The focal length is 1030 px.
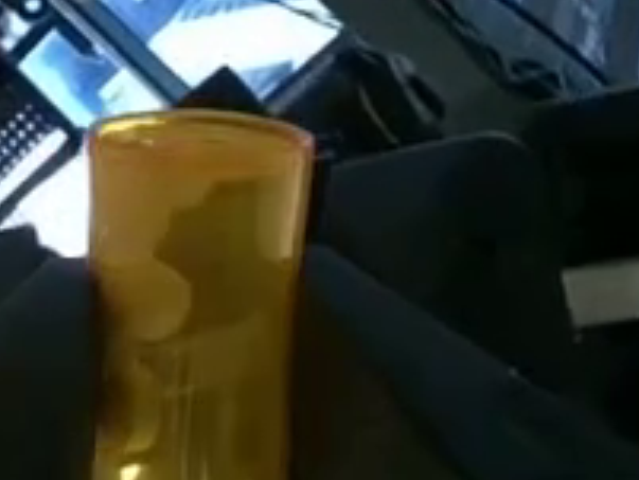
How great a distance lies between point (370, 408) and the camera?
0.263 feet

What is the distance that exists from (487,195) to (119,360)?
0.326 feet

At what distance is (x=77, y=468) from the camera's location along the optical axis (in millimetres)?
80

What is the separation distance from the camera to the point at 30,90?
2285 millimetres

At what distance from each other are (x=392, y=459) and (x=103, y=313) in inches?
1.19

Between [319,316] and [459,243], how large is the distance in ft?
0.29

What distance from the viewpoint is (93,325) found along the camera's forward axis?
89 mm

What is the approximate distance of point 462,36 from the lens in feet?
1.74

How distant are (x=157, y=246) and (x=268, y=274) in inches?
0.41

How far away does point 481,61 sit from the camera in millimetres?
538

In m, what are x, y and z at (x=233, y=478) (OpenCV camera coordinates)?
(-0.008, 0.021, 0.097)

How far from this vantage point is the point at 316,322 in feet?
0.30

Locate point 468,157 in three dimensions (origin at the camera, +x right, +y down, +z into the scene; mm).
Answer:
(24, -14, 181)

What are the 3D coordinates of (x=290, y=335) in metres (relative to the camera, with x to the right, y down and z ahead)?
(-0.003, 0.009, 0.097)

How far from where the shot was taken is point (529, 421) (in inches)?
2.98

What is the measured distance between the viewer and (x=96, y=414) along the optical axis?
92 millimetres
